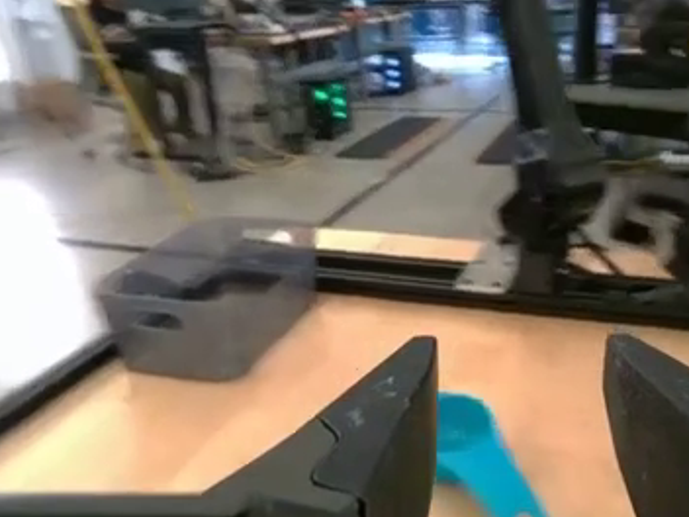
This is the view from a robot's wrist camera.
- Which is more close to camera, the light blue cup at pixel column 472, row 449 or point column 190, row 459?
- The light blue cup at pixel column 472, row 449 is nearer the lens.
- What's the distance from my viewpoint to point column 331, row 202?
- Estimated at 3.65 metres.
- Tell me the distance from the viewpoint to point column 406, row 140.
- 4.96 metres or so.
